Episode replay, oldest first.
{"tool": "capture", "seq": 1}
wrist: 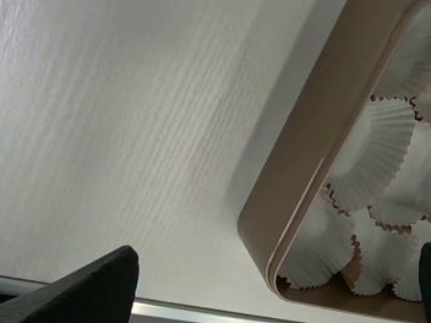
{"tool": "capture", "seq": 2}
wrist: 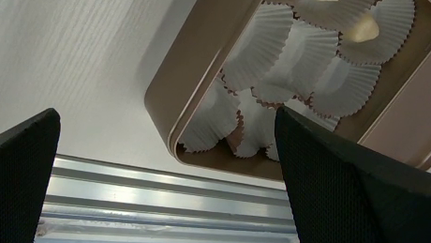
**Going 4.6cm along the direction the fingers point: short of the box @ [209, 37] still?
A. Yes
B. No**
A.

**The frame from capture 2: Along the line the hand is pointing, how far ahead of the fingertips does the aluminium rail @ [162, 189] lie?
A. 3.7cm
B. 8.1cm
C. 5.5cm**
C.

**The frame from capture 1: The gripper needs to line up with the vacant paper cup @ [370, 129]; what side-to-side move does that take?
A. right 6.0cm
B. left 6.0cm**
A.

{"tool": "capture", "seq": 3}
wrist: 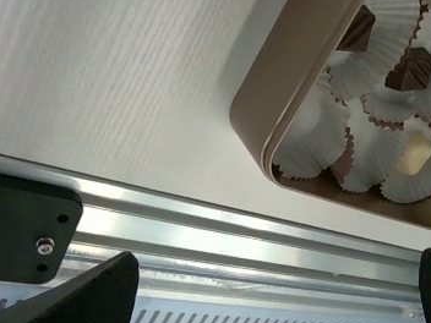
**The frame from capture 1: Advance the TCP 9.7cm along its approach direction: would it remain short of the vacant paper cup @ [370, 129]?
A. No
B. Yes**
B.

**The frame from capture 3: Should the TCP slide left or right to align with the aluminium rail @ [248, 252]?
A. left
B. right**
A.

